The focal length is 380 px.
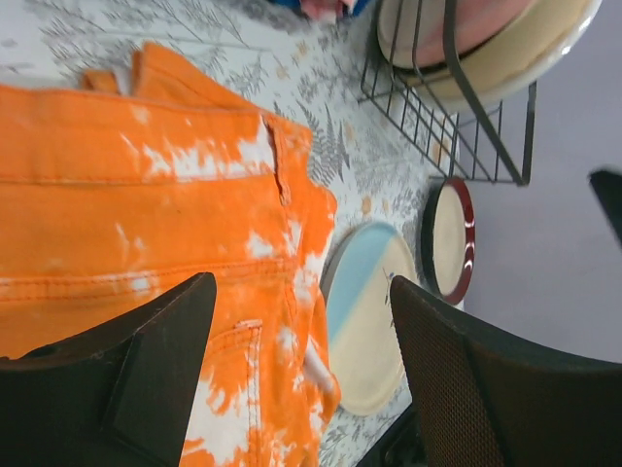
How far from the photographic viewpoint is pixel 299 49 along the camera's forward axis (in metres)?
0.331

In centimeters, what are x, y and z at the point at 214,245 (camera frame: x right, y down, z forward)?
(-5.1, 0.5, 21.8)

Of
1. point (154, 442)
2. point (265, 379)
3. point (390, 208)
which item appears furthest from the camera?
point (390, 208)

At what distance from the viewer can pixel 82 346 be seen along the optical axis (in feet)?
0.256

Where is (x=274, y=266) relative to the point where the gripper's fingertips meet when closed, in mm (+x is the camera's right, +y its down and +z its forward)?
(-18, 1, 104)

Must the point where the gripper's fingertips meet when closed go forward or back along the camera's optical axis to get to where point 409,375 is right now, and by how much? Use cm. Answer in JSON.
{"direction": "back", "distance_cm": 2.9}

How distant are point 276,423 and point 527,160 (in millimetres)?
430

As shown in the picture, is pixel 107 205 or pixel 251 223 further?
pixel 251 223

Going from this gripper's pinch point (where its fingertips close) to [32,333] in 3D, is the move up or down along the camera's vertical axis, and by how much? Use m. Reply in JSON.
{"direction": "down", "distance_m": 0.022}

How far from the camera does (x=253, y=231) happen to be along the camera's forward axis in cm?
23.7

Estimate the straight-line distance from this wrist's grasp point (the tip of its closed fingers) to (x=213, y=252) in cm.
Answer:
8.6

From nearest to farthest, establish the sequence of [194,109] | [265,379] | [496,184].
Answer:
1. [194,109]
2. [265,379]
3. [496,184]

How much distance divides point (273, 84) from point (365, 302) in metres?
0.237

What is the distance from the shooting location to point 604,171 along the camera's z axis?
0.986 feet

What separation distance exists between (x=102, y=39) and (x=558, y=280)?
0.717 meters

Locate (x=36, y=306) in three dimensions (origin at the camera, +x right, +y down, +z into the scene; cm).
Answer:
(-11.1, 2.9, 15.6)

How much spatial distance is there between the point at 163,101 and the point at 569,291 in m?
0.694

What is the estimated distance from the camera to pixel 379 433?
455mm

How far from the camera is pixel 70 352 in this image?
74 mm

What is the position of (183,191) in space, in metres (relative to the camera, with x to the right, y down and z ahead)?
(-0.064, -0.024, 0.201)

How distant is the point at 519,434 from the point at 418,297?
5.5 centimetres

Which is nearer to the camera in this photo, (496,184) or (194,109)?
(194,109)

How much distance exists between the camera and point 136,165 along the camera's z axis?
179 mm

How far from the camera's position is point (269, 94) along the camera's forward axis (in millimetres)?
303

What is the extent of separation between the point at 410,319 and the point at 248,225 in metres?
0.137

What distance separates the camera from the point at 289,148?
288 mm

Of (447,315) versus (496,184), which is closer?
(447,315)
